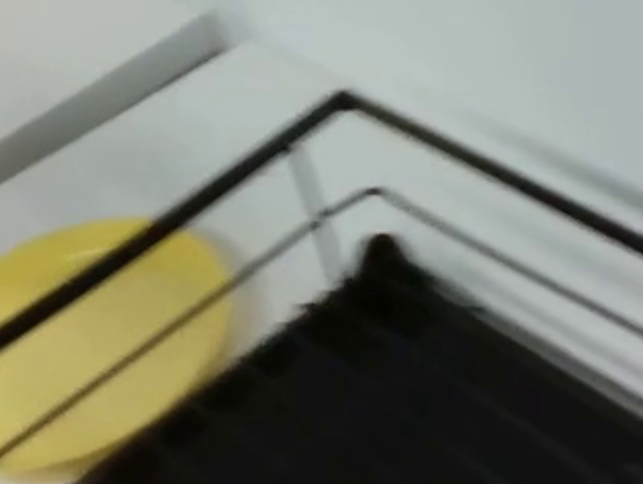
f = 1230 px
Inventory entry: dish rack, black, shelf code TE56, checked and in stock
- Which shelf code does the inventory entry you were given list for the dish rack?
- TE56
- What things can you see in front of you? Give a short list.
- A yellow plate, a dark wire rack, a white surface
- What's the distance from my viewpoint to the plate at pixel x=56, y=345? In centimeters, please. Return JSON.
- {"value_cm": 63.9}
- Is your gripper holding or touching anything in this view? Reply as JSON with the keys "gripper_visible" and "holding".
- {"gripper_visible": false, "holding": null}
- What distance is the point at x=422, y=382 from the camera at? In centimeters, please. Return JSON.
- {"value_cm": 56.5}
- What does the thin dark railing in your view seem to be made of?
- Metal wire, it seems
